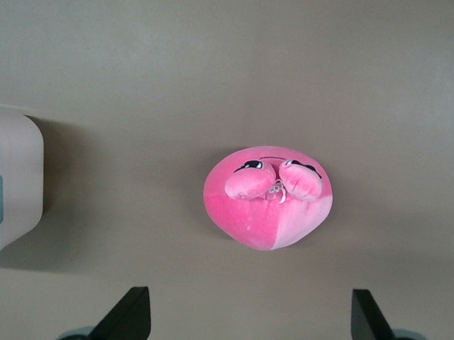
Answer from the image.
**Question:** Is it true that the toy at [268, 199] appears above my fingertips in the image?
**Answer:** Yep.

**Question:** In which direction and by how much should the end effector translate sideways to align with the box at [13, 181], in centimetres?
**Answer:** Roughly 34 centimetres to the left for the box at [13, 181].

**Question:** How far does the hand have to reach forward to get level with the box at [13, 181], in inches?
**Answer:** About 12 inches, forward only.

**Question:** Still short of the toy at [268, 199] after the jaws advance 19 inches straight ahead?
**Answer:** nope

